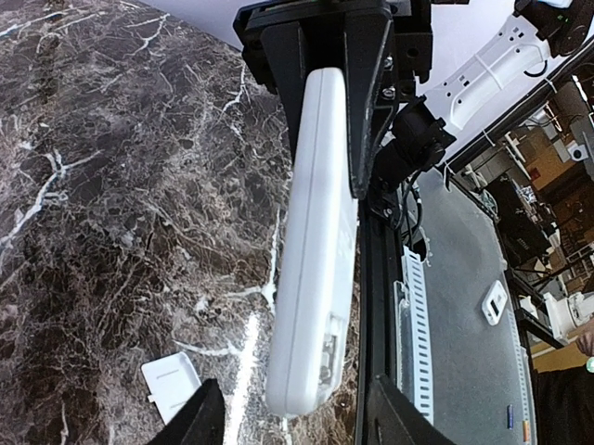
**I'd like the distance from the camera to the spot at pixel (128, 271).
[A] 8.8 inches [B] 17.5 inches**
A

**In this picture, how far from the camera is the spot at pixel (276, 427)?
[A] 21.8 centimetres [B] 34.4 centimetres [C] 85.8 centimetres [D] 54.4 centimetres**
A

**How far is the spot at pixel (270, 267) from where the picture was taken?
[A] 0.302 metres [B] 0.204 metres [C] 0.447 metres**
A

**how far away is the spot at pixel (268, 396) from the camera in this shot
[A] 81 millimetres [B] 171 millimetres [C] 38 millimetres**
A

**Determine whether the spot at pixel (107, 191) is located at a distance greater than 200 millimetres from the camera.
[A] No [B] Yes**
B

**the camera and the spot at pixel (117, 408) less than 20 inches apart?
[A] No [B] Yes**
B

